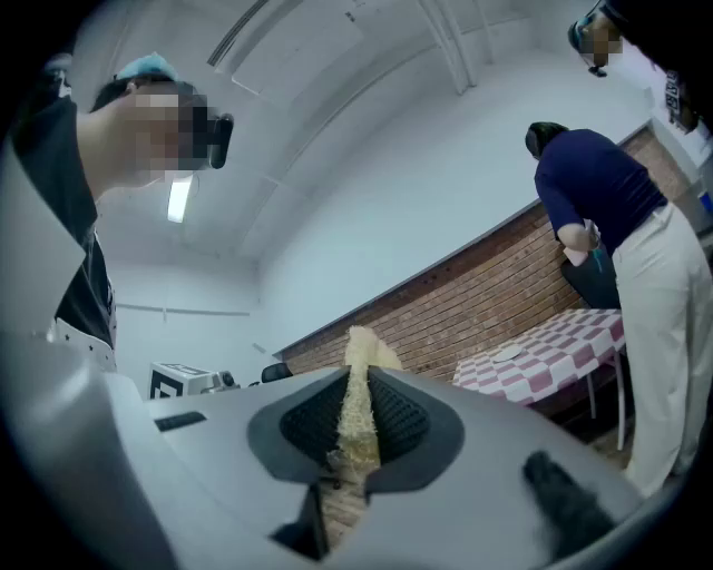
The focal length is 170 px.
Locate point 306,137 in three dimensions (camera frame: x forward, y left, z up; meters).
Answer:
(1.543, 0.639, 1.796)

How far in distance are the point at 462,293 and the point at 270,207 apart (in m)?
2.576

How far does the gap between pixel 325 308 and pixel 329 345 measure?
44.4 centimetres

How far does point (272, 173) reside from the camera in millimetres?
1784

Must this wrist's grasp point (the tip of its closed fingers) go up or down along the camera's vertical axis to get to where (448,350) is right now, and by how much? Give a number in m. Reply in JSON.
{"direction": "down", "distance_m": 0.399}

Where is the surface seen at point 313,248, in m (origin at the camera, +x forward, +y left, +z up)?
(1.903, 0.554, 0.461)

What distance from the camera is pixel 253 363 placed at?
2117 millimetres

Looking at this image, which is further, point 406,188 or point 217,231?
point 217,231

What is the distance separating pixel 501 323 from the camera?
2.948ft

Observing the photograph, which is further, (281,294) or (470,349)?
(281,294)

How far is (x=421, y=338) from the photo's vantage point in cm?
121.8

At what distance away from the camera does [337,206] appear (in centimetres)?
175.4

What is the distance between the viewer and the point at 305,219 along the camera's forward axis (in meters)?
2.089

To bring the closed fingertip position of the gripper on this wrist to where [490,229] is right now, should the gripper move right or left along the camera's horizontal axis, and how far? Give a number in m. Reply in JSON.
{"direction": "right", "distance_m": 0.850}

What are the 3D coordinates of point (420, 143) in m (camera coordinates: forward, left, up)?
(1.223, -0.561, 1.357)

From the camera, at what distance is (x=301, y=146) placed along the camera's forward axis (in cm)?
157.6

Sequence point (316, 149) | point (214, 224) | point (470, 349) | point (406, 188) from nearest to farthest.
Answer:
point (470, 349) < point (406, 188) < point (316, 149) < point (214, 224)

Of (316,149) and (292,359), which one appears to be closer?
(316,149)

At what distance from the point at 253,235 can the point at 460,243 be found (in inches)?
112.58

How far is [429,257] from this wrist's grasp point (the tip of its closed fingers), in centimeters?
115.5

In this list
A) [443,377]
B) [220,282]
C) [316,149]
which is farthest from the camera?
[220,282]

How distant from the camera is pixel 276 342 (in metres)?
2.202

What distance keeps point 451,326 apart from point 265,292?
2688 millimetres

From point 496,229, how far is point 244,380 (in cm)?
326.1

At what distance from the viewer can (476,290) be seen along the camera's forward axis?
1027 mm

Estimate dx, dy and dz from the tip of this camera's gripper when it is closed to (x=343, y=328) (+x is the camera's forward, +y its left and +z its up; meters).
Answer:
(1.583, 0.167, -0.374)

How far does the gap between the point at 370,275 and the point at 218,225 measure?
2561 mm
